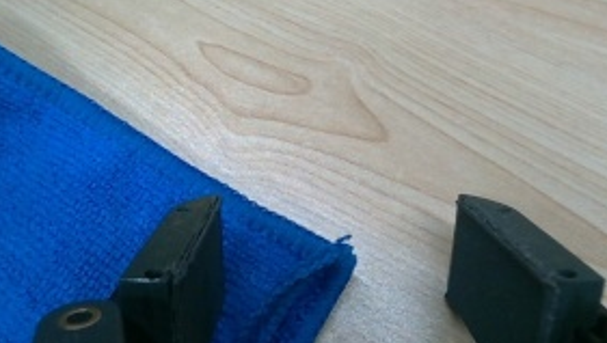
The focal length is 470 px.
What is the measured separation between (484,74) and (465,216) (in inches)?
2.39

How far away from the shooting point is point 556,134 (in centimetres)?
12.1

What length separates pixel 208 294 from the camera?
8.0 centimetres

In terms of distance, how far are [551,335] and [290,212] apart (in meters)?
0.07

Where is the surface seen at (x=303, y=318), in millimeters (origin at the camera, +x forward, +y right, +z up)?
(102, 0, -32)

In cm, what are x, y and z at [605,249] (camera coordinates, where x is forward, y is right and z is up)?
(10.9, 7.1, -1.8)

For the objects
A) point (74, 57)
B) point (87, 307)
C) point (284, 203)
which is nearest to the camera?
point (87, 307)

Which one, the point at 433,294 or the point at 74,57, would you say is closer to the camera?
the point at 433,294

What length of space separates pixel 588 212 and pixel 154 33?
5.04 inches

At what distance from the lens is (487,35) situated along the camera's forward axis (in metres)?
0.14

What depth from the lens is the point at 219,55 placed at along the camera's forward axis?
13.8 centimetres

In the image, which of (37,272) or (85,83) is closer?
(37,272)

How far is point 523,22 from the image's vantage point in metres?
0.14

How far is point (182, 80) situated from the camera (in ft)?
0.44

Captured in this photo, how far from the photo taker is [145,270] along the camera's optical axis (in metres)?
0.07

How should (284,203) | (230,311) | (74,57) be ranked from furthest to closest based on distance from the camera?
(74,57), (284,203), (230,311)

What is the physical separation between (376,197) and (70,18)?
0.11 meters

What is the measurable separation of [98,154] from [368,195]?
0.210 feet

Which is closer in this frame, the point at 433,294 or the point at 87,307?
the point at 87,307

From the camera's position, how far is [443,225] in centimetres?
11.3

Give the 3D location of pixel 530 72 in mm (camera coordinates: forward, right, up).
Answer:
(130, 62, 27)

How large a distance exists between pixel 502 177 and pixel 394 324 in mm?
46

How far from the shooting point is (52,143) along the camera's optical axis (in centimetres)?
10.8
